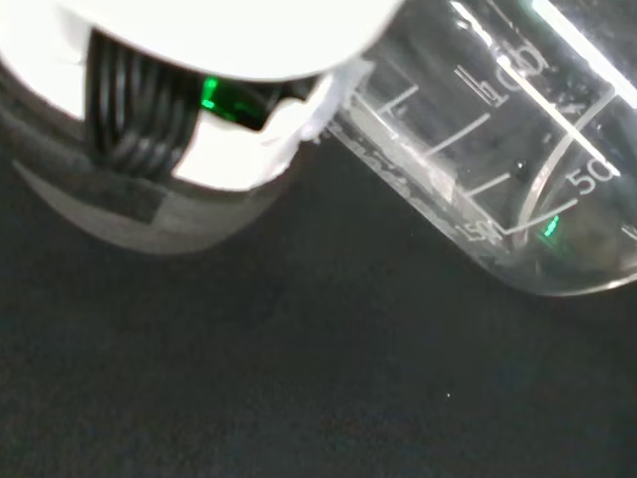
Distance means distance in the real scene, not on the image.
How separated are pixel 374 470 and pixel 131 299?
10.1 cm

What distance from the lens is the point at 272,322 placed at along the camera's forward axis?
248 millimetres

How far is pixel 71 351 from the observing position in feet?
0.752

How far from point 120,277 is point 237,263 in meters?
0.037

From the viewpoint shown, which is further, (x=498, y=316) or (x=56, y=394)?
(x=498, y=316)

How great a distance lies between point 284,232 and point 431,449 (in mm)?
93

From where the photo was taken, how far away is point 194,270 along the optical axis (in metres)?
0.241

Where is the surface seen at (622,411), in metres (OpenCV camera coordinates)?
(0.117, 0.067, 0.288)

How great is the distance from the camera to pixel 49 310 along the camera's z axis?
8.96 inches

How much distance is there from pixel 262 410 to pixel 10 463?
7.7 cm

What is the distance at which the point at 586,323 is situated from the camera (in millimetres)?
285

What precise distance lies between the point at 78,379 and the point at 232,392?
4.8 cm

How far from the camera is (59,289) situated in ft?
0.750

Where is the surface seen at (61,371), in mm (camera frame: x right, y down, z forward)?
(-78, 40, 228)

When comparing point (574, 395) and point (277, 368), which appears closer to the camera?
point (277, 368)

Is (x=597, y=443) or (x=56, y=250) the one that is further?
(x=597, y=443)

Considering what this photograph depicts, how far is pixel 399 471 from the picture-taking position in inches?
10.23

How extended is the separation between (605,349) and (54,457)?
0.656 feet

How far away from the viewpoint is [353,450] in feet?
0.837

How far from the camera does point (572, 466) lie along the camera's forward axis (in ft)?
0.921

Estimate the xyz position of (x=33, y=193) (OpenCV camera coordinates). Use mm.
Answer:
(-86, -14, 227)
